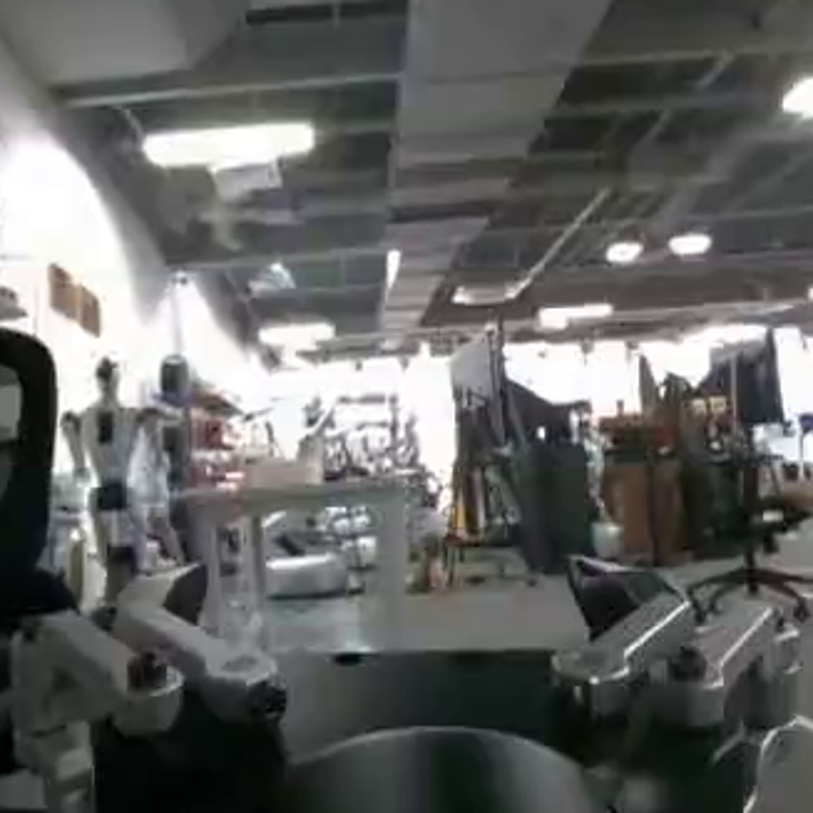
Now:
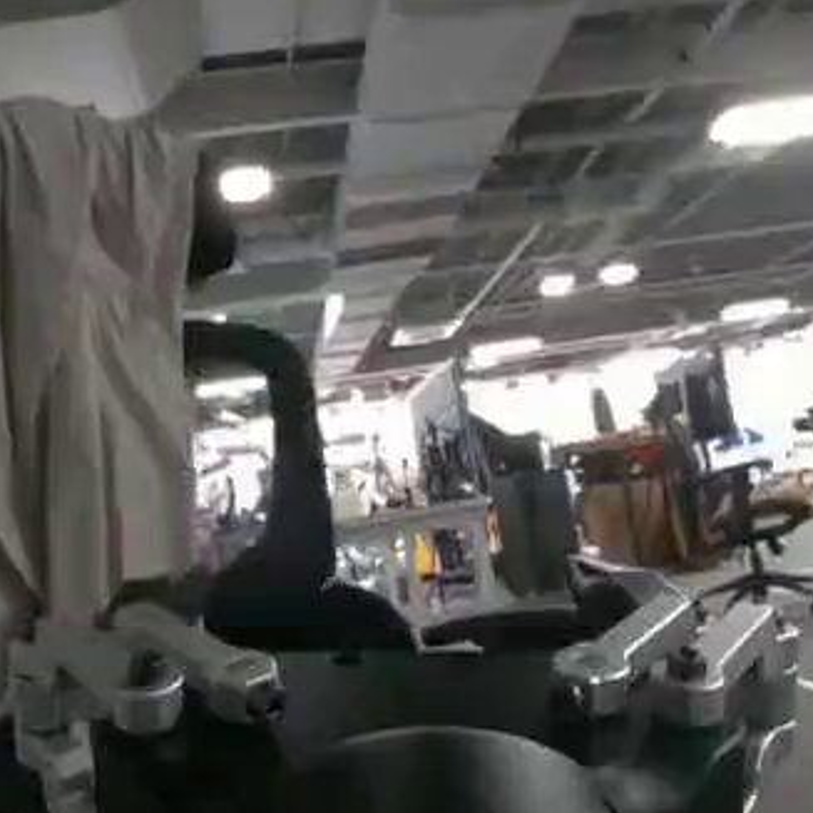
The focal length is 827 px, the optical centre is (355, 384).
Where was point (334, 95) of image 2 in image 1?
[381, 52]
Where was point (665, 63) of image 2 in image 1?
[735, 29]
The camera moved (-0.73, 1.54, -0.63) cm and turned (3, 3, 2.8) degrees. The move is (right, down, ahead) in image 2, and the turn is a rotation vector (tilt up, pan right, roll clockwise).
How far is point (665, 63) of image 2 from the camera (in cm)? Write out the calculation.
Match in image 1: (735, 29)
Lens distortion: small
Corrected for the turn = (735, 29) rotated by (-3, -3, -2.8) degrees = (661, 70)
Shift in y = 70 - 63 = 7 px, too small to triangulate
Depth ≈ 224.3 cm
